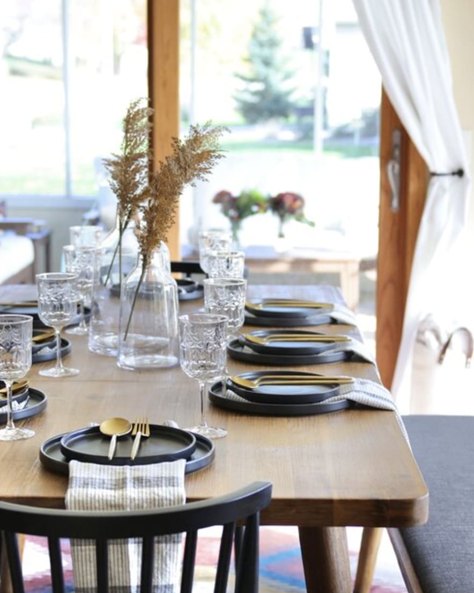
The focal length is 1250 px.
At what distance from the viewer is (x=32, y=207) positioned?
5.08 metres

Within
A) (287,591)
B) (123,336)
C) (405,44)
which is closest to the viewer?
(123,336)

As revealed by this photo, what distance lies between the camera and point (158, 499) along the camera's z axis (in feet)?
5.73

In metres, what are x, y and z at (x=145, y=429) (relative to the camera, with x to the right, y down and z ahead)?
(-0.15, 0.22, 2.04)

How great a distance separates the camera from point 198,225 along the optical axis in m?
5.08

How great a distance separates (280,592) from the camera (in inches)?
131

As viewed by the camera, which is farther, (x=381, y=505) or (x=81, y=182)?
(x=81, y=182)

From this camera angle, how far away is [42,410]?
2.25m

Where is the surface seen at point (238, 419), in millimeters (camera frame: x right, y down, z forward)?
(3, 217, 2211)

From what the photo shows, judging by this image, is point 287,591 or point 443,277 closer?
point 287,591

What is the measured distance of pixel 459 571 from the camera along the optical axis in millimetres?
2180

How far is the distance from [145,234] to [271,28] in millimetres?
2591

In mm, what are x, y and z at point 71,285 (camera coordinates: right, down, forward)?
(-341, -23, 2588)

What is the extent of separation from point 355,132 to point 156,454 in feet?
10.6

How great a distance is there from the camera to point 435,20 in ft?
15.3

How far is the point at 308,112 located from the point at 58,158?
1.01m

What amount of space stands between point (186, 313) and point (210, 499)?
5.33ft

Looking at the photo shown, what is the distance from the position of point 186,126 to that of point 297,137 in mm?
440

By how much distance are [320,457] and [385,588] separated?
1.52m

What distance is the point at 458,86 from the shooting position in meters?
4.82

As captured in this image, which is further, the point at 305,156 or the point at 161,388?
the point at 305,156

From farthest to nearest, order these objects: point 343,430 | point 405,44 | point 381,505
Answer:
1. point 405,44
2. point 343,430
3. point 381,505

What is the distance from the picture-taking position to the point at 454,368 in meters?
4.36
